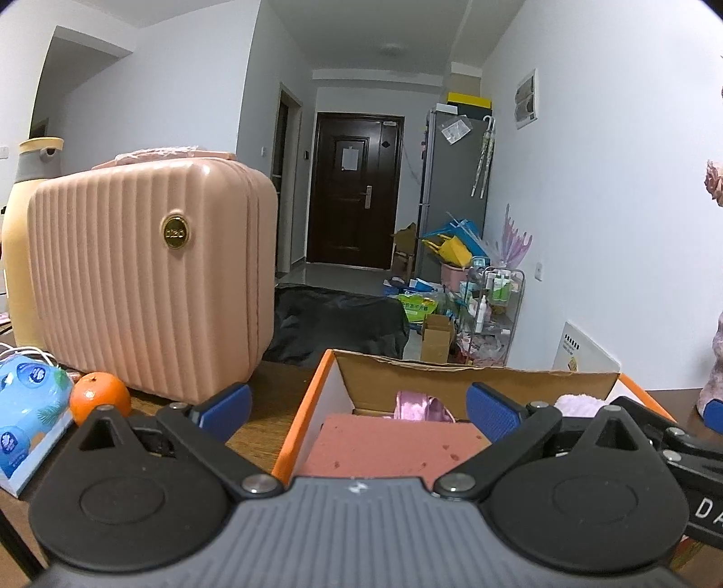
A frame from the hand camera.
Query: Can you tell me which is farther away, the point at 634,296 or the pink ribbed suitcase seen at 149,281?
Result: the point at 634,296
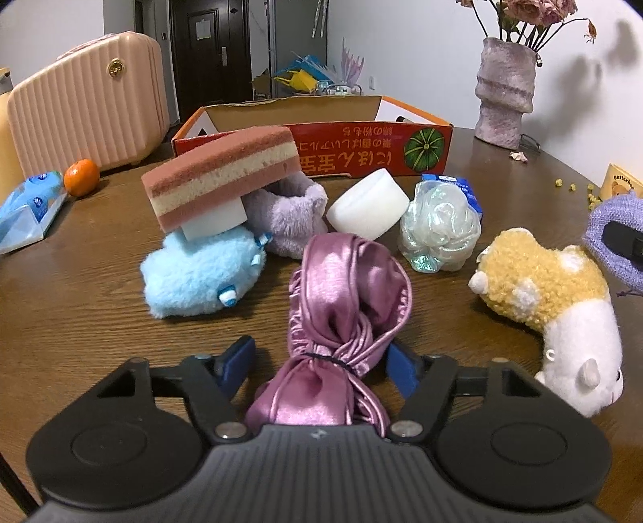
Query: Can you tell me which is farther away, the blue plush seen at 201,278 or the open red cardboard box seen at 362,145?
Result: the open red cardboard box
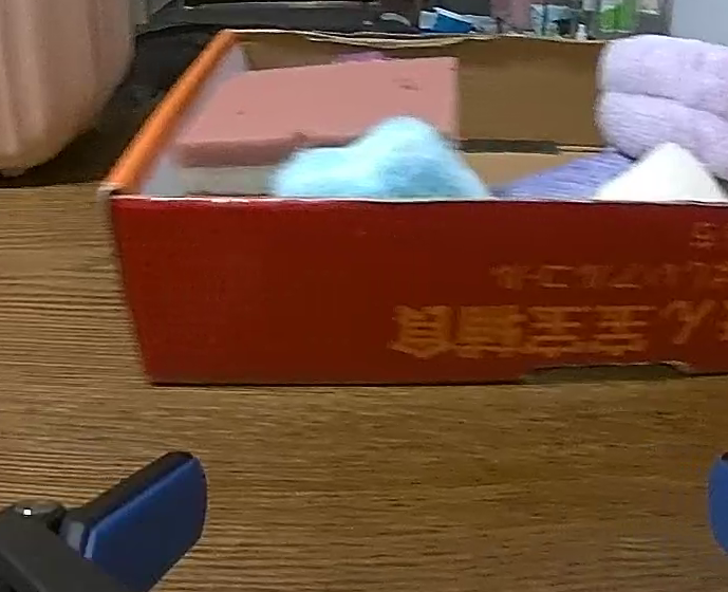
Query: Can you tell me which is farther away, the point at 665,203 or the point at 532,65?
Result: the point at 532,65
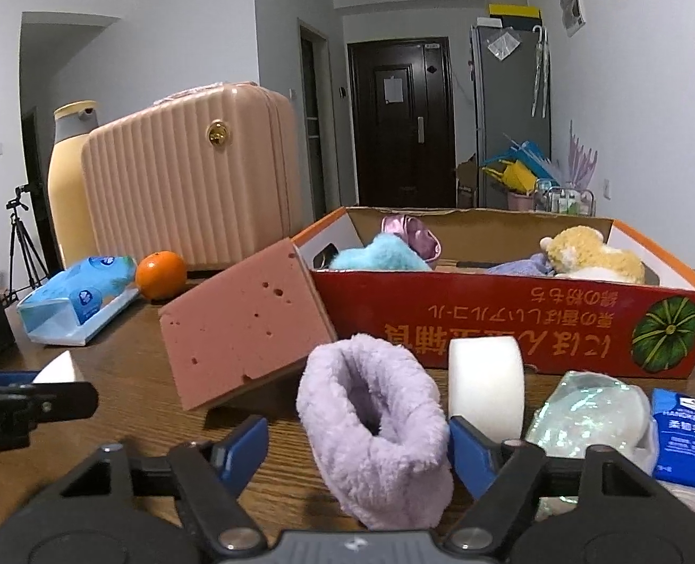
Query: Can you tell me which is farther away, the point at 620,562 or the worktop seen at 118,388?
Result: the worktop seen at 118,388
